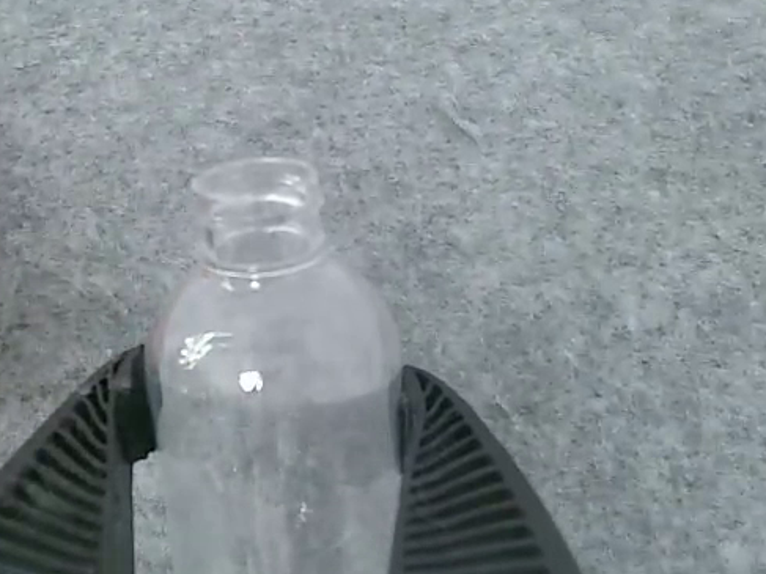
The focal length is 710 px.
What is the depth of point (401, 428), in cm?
12.4
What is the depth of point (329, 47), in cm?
31.0
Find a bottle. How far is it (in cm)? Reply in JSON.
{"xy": [235, 436], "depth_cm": 13.2}
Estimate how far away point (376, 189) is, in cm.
27.0
